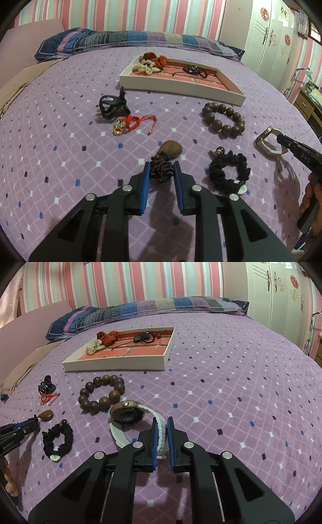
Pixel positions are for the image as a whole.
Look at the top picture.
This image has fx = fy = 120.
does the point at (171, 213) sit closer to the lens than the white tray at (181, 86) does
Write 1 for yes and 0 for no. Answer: 1
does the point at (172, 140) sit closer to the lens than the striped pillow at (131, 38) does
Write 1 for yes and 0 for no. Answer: 1
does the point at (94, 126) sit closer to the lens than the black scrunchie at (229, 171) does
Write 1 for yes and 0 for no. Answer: 0
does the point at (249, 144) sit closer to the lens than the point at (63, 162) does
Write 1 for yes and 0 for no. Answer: 0
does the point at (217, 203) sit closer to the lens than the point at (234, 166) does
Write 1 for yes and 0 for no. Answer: 1
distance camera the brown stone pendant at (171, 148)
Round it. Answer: 15 centimetres.
